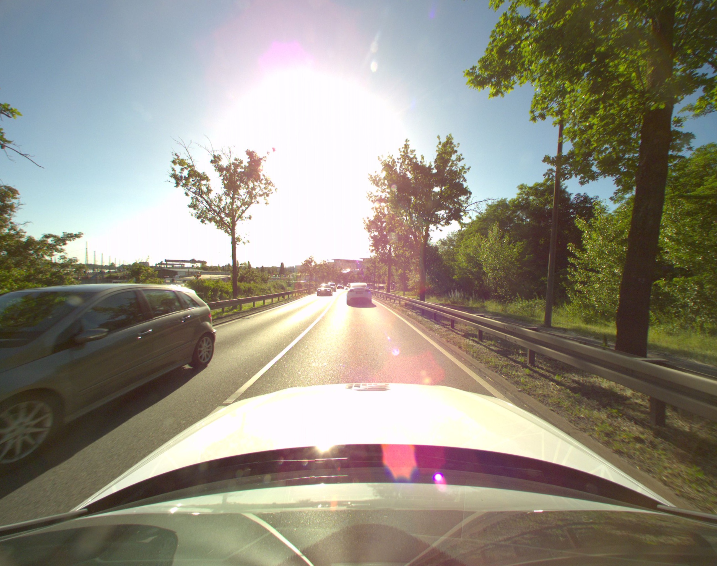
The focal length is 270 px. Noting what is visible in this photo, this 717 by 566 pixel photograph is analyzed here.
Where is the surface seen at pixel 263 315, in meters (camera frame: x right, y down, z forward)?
(-5.01, 1.67, 13.49)

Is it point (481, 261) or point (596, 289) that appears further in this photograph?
point (481, 261)

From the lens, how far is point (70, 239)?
11325 millimetres

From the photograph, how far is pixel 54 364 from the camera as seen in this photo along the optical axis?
110 inches

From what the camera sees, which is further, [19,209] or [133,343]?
[19,209]

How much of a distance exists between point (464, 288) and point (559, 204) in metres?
16.3

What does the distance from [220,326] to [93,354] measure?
8.93ft

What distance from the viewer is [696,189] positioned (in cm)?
1206

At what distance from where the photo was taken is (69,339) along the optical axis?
3133 millimetres

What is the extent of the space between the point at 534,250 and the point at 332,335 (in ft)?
85.0

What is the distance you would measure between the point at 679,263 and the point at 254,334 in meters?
12.6

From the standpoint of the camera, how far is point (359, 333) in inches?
322

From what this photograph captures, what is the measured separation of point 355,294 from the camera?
19.2 meters

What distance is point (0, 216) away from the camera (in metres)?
9.80

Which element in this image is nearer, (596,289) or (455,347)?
(455,347)

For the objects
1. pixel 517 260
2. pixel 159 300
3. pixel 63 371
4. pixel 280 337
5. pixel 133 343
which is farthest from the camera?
pixel 517 260

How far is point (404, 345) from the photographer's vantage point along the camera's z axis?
6581 millimetres

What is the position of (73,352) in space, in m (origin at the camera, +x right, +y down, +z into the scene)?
(-3.19, 0.77, 2.95)

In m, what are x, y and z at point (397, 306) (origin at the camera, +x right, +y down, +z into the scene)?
(2.15, 1.53, 16.76)

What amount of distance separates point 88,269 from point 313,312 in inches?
389

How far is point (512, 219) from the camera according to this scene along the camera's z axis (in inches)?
1128

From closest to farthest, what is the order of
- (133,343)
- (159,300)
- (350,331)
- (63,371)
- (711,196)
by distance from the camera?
(63,371), (133,343), (159,300), (350,331), (711,196)

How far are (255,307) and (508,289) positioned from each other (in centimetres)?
1727
